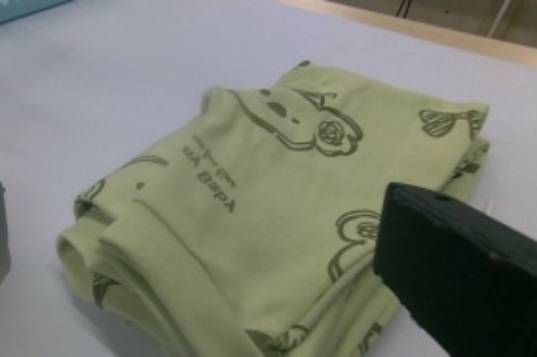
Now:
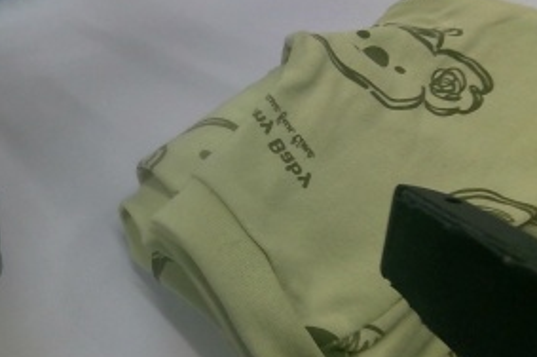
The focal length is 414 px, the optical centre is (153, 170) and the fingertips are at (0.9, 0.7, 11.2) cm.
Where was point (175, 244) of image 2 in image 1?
[122, 261]
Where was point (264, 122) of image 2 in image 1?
[193, 157]
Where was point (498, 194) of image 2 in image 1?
[378, 214]
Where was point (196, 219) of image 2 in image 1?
[142, 235]
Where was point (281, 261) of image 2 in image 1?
[217, 273]
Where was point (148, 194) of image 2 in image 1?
[87, 225]
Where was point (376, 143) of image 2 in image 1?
[284, 176]
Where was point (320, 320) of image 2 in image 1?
[254, 324]
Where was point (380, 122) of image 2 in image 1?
[285, 160]
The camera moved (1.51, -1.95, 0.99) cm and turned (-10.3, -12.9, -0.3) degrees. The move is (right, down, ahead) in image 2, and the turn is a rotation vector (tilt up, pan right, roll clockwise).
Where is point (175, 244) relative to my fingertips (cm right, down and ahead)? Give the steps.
In image 1: (122, 261)
Lens distortion: small
Corrected for the turn = (122, 261) rotated by (10.3, 12.9, 0.3) degrees = (215, 185)
Parallax in y = 185 - 244 = -59 px
Pixels from centre = 185 - 170 = 15 px
Depth = (focal length * move down - pixels from centre * move ahead) / parallax = (414 * (-1.95) - 15 * 0.99) / (-59) = (-807.3 - 14.85) / (-59) = -822.15 / (-59) = 13.9 cm
Right of the camera = (x - centre x) * depth / focal length = (175 - 153) * 13.9 / 414 = 0.7 cm
Down from the camera = (y - centre y) * depth / focal length = (244 - 170) * 13.9 / 414 = 2.5 cm
Offset = (right, down, depth) - fingertips = (0.7, 2.5, 13.9) - (0.9, 0.7, 11.2) = (-0.2, 1.8, 2.7) cm
Is that point where the fingertips would close? no
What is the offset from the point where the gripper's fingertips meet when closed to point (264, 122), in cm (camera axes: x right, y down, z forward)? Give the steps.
In image 1: (193, 157)
Lens distortion: small
Corrected for the turn = (193, 157) rotated by (10.3, 12.9, 0.3) degrees = (294, 79)
Parallax in y = 79 - 122 = -43 px
Pixels from centre = 79 - 170 = -91 px
Depth = (focal length * move down - pixels from centre * move ahead) / parallax = (414 * (-1.95) - (-91) * 0.99) / (-43) = (-807.3 - (-90.09)) / (-43) = -717.21 / (-43) = 16.7 cm
Right of the camera = (x - centre x) * depth / focal length = (264 - 153) * 16.7 / 414 = 4.5 cm
Down from the camera = (y - centre y) * depth / focal length = (122 - 170) * 16.7 / 414 = -1.9 cm
Offset = (right, down, depth) - fingertips = (4.5, -1.9, 16.7) - (0.9, 0.7, 11.2) = (3.6, -2.6, 5.5) cm
Is that point where the fingertips would close? no
